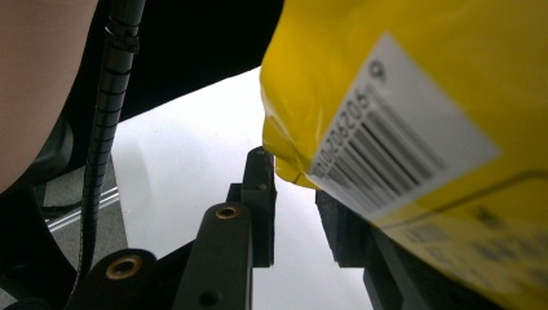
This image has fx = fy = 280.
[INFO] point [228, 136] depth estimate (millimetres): 334
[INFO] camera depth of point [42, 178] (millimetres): 226
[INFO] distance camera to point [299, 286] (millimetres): 209
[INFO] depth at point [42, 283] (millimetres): 304
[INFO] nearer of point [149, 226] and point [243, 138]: point [149, 226]
